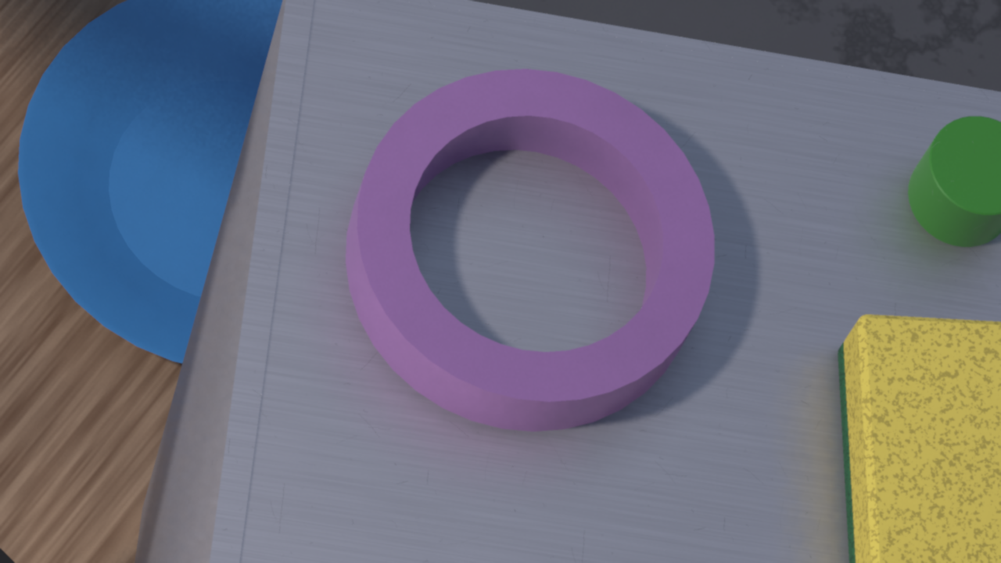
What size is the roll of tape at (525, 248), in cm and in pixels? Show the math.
True span ≈ 10.6 cm
Endpoints: (363, 177), (695, 323)
Span in pixels = sqrt((695 - 363)^2 + (323 - 177)^2) = 363 px
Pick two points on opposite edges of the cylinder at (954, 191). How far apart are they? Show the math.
True span ≈ 3.8 cm
Endpoints: (954, 120), (954, 245)
Span in pixels = 245 - 120 = 125 px
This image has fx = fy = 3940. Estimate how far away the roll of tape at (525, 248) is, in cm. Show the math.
Depth = focal length * true span / span in pixels = 3940 * 10.6 / 363 = 115.1 cm
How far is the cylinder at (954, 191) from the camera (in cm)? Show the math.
Depth = focal length * true span / span in pixels = 3940 * 3.8 / 125 = 119.8 cm
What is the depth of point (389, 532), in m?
1.14
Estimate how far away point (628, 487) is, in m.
1.16
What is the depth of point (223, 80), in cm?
170.9
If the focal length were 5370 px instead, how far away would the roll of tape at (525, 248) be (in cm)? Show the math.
Depth = focal length * true span / span in pixels = 5370 * 10.6 / 363 = 156.8 cm
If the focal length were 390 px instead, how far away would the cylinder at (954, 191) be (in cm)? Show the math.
Depth = focal length * true span / span in pixels = 390 * 3.8 / 125 = 11.9 cm
